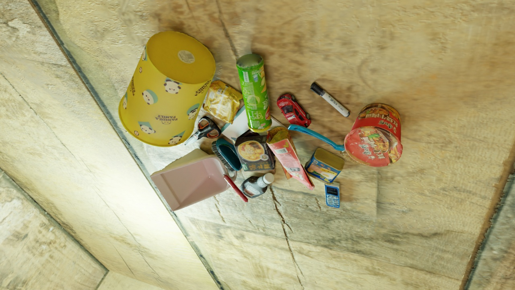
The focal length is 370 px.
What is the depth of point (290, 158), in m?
1.09
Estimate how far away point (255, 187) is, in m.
1.32
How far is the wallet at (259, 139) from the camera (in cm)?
119.2
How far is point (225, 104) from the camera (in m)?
1.08
